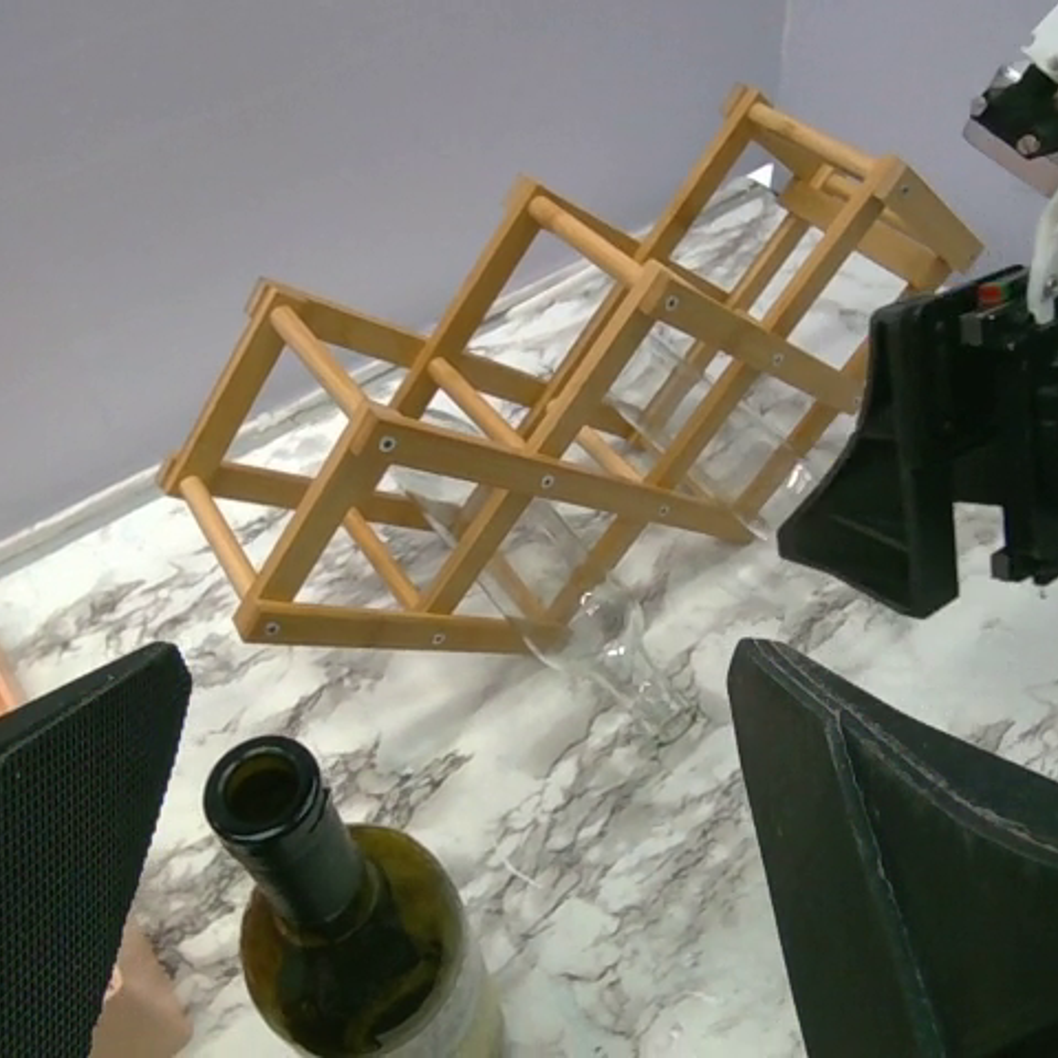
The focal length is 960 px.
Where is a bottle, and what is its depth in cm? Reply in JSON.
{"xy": [360, 957], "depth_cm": 28.6}
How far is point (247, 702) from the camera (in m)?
0.597
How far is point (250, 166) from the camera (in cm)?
65.0
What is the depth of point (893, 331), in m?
0.277
